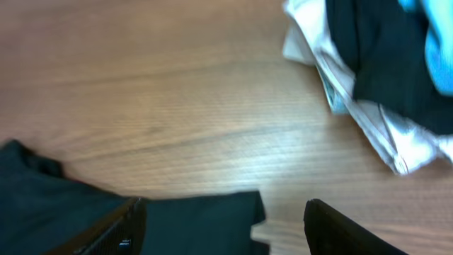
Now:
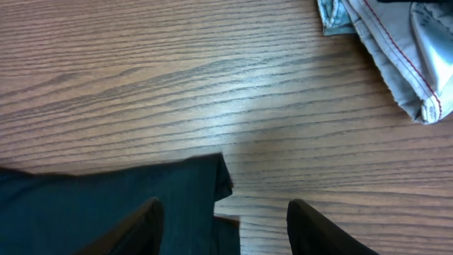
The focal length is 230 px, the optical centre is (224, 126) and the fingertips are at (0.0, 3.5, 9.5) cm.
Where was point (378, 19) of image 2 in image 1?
[361, 108]
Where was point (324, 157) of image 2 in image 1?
[335, 198]
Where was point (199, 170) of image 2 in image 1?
[243, 202]
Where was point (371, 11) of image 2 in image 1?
[356, 104]
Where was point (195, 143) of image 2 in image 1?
[241, 182]
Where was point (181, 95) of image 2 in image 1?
[234, 148]
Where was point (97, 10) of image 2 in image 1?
[183, 92]
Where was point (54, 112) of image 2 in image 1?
[144, 154]
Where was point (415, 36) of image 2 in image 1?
[384, 120]
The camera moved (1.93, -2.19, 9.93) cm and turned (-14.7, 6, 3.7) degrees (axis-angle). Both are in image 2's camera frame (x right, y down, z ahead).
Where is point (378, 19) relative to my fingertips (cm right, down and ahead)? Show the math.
Match in image 1: (361, 108)
Lens distortion: small
Without the rotation = (361, 108) rotated by (14.7, -6, -3.7) degrees = (334, 40)
Shift in x = 334 - 378 = -44 px
Pixels from centre = 334 - 224 = 110 px
Depth = (focal length * move right - pixels from centre * move ahead) / shift = (230 * 1.93 - 110 * 9.93) / (-44) = (443.9 - 1092.3) / (-44) = -648.4 / (-44) = 14.7 cm
Right of the camera: about 10.0 cm
Down from the camera: about -6.9 cm
From the fingertips = (right, down, depth) - fingertips = (10.0, -6.9, 14.7) - (0.0, 3.5, 9.5) = (10.0, -10.4, 5.2) cm
Would closing now pinch that exact spot? no
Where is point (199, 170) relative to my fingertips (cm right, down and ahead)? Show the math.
Match in image 1: (243, 202)
Lens distortion: small
Without the rotation = (243, 202) rotated by (14.7, -6, -3.7) degrees = (221, 140)
Shift in y = 140 - 170 = -30 px
Pixels from centre = 140 - 126 = 14 px
Depth = (focal length * move down - pixels from centre * move ahead) / shift = (230 * (-2.19) - 14 * 9.93) / (-30) = (-503.7 - 139.02) / (-30) = -642.72 / (-30) = 21.4 cm
Right of the camera = (x - centre x) * depth / focal length = (199 - 224) * 21.4 / 230 = -2.3 cm
Down from the camera = (y - centre y) * depth / focal length = (170 - 126) * 21.4 / 230 = 4.1 cm
From the fingertips = (right, down, depth) - fingertips = (-2.3, 4.1, 21.4) - (0.0, 3.5, 9.5) = (-2.3, 0.6, 11.9) cm
Would closing now pinch that exact spot? no
